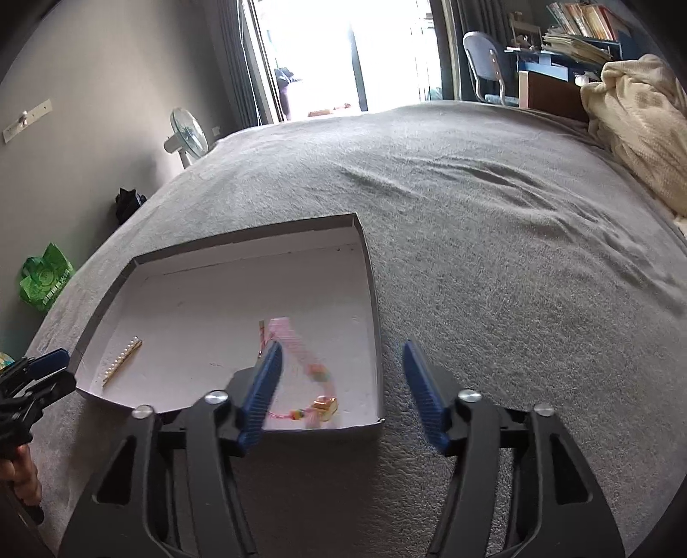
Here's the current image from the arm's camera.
**Question:** Calculate the distance from the spot at [515, 116] to the pearl hair clip at [123, 359]. (in millimeters)
**Answer:** about 1088 millimetres

**Question:** The pearl hair clip at [123, 359]: less than 400 millimetres from camera? (Y/N)
**Answer:** Y

**Question:** does the fan at [187, 137] exceed 3000 millimetres in distance from the camera
(Y/N)
**Answer:** N

**Question:** what depth is the white floor at [223, 301] at
(in millimeters)
**Answer:** about 234 millimetres

**Question:** What's the camera depth reading for the spot at [491, 153], in millimeters?
**Answer:** about 403 millimetres

